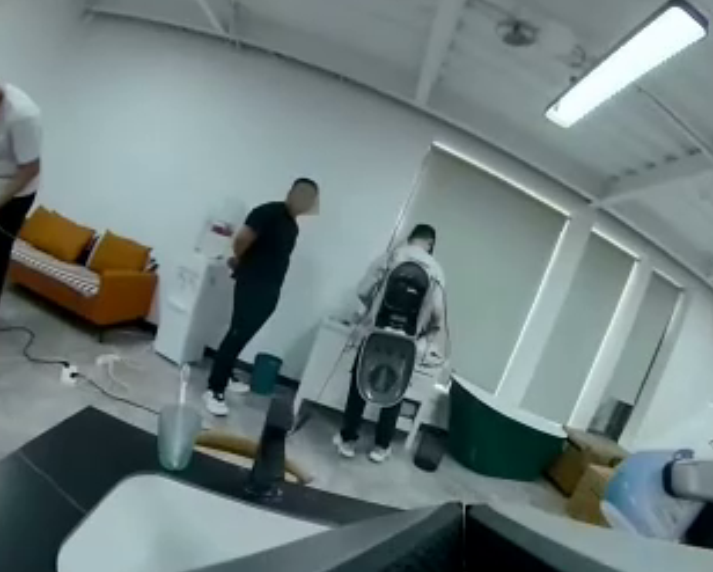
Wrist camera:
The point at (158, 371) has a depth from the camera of 2448 mm.
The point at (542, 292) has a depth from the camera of 3014 mm.
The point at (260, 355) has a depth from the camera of 2725 mm.
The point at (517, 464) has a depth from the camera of 2422 mm.
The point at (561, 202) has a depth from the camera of 2989 mm.
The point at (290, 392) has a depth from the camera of 2916 mm.
